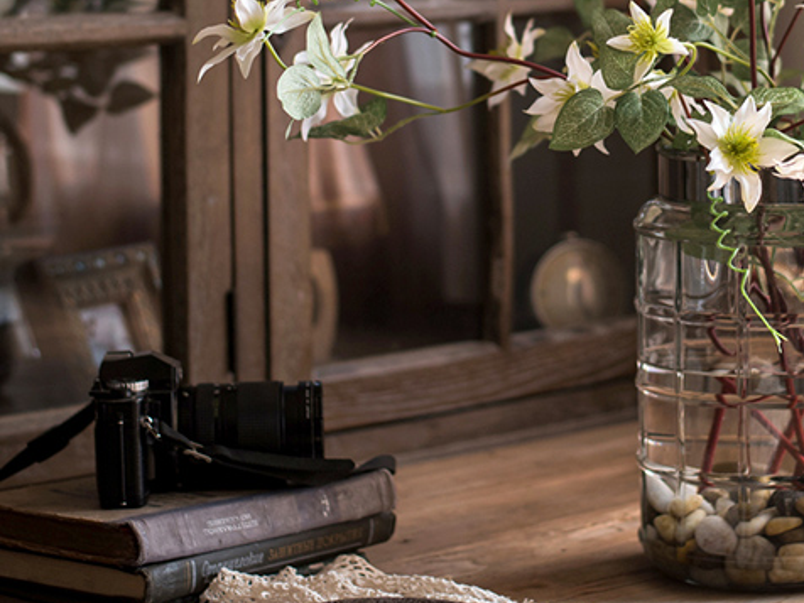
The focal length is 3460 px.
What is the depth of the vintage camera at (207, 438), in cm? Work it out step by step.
Edge pixels: (95, 432), (322, 407)
True size ~ 13.0 cm
Size in pixels = sqrt((322 - 95)**2 + (432 - 407)**2) = 228 px
Distance from the camera = focal length * true size / size in pixels = 3460 * 13.0 / 228 = 197.3 cm
